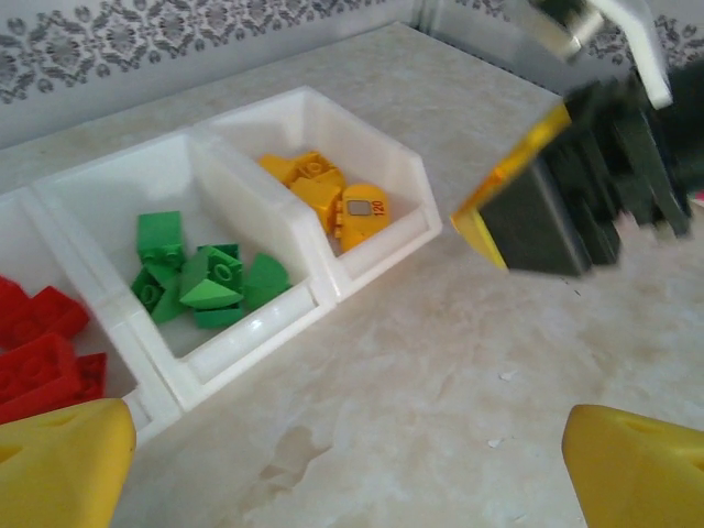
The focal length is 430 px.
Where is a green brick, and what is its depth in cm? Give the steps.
Location: (160, 235)
Opposite edges: (136, 242), (183, 239)
Span in pixels = √((183 - 136)² + (242 - 239)²) = 47 px
Actual span ≈ 3.4 cm
Depth = focal length × actual span / span in pixels = 430 × 3.4 / 47 = 31.1 cm
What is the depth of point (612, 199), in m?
0.174
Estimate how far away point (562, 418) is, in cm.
29.2
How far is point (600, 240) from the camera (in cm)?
18.3
